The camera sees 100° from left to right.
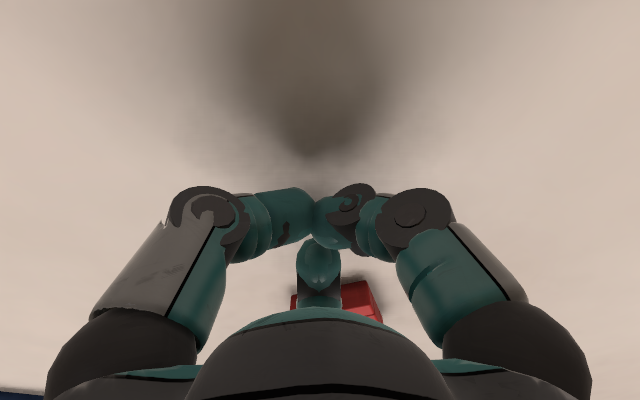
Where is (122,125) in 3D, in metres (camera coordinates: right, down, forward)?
(-0.085, -0.032, 0.117)

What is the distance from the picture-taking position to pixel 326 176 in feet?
0.45

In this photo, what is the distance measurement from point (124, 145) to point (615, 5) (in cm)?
19.6

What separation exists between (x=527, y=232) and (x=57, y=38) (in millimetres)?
244

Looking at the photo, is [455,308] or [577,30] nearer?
[455,308]

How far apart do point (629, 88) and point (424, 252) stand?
0.401 feet

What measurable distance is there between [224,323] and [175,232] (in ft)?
0.66

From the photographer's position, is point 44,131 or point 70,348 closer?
point 70,348

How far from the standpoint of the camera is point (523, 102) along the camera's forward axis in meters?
0.11

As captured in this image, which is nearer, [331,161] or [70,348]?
[70,348]

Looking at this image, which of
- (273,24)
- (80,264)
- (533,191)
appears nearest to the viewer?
(273,24)

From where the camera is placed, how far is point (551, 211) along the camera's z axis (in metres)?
0.15

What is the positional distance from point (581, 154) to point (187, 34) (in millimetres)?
180

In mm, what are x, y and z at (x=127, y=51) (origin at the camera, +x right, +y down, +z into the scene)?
(-70, -54, 99)

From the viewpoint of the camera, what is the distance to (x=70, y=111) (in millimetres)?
113

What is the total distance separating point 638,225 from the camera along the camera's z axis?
0.16m

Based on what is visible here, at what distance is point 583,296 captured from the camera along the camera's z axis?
0.713 feet

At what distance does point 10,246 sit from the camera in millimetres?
167

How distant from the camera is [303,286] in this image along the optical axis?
130 millimetres

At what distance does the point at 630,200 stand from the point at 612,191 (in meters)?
0.02

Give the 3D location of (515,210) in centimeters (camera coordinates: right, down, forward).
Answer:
(11.1, 0.6, 15.4)

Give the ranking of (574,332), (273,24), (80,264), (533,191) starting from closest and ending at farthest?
(273,24) < (533,191) < (80,264) < (574,332)

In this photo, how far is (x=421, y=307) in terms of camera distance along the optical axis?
2.59 inches
